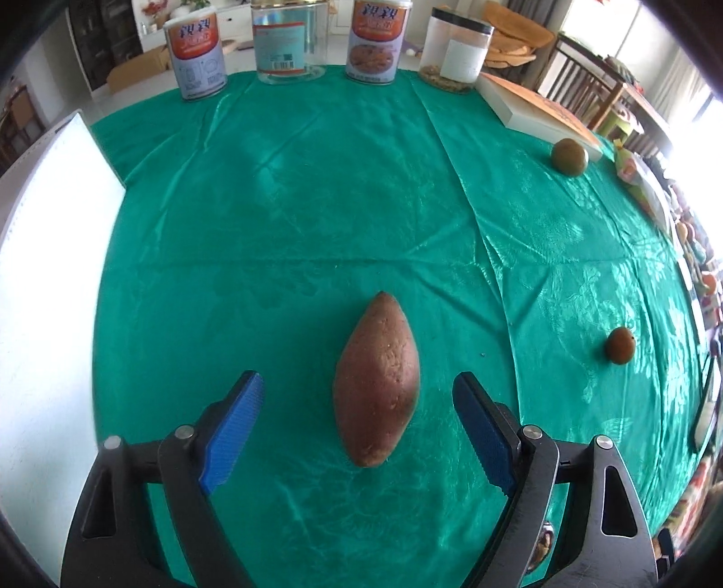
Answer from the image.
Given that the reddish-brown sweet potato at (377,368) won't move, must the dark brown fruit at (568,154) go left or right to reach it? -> Left.
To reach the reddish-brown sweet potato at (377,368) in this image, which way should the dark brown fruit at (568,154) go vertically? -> Down.
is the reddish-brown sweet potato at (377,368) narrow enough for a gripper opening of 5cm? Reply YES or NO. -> YES.
